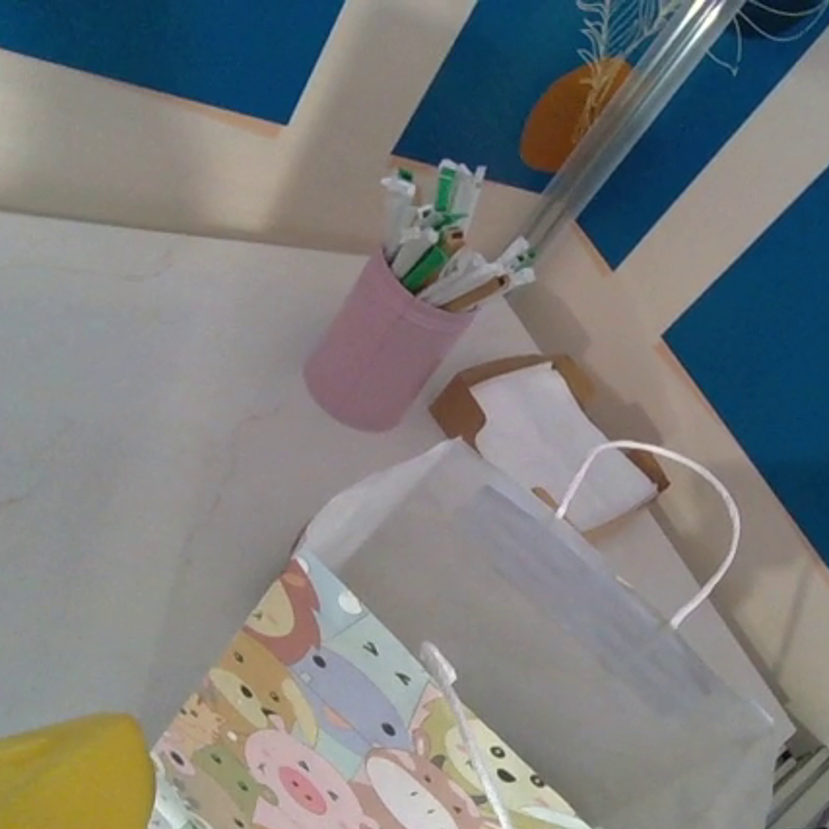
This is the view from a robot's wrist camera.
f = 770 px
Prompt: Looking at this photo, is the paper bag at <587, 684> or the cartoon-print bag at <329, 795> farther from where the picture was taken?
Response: The paper bag lies farther out.

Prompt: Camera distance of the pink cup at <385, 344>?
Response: About 65.3 cm from the camera.

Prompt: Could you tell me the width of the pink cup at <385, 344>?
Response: Approximately 9.5 cm.

